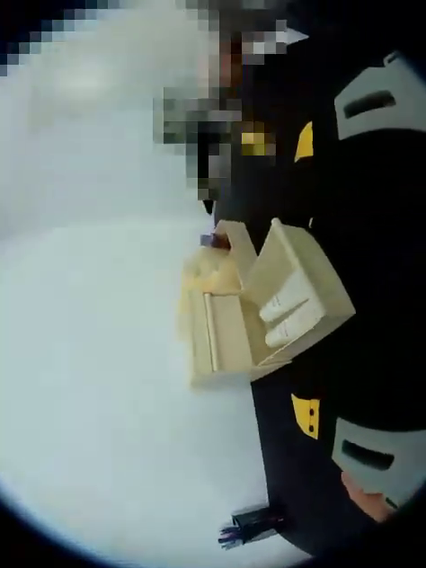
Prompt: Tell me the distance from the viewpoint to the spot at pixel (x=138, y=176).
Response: 65.1cm

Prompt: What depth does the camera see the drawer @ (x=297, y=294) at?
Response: 22.9cm

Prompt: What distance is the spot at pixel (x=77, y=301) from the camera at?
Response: 48.4cm

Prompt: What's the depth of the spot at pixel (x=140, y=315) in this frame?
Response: 49.6cm

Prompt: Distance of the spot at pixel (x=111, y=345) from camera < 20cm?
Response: no

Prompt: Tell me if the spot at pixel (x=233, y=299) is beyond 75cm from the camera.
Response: no

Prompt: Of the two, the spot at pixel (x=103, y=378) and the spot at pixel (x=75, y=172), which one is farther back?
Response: the spot at pixel (x=75, y=172)

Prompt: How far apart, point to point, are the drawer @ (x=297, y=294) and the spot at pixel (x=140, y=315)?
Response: 41.4cm

